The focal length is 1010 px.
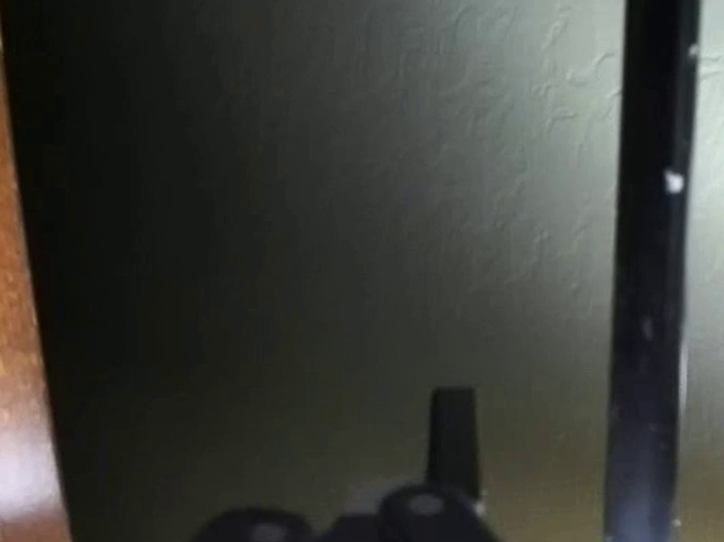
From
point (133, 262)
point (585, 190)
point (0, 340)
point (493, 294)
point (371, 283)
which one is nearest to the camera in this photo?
point (0, 340)

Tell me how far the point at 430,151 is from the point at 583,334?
4.41 inches

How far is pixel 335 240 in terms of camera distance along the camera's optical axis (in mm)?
514

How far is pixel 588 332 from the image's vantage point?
40.7 cm

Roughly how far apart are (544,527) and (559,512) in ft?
0.037

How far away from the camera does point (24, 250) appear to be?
28.0 centimetres

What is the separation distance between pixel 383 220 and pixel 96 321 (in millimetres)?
288

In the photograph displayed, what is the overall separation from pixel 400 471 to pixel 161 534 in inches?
9.56

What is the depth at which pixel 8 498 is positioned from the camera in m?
0.279

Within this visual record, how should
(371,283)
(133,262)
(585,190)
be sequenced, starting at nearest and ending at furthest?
1. (585,190)
2. (371,283)
3. (133,262)

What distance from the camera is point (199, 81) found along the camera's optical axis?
568 mm

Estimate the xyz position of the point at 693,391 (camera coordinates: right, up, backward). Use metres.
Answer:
(0.127, -0.046, -0.374)

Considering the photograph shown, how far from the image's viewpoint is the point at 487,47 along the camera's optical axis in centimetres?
42.9

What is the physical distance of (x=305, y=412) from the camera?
54.6cm

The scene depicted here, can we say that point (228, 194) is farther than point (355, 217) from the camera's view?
Yes

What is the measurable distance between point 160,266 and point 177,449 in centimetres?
11.7

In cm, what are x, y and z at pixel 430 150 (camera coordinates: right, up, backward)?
(3.2, 5.5, -46.0)

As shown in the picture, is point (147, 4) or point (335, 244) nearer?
point (335, 244)

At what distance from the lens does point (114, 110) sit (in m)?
0.636

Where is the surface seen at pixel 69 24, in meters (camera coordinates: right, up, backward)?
(-0.180, 0.153, -0.654)

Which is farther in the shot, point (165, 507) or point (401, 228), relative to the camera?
point (165, 507)

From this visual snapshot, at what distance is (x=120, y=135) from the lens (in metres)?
0.636

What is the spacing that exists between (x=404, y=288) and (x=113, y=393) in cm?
29.0
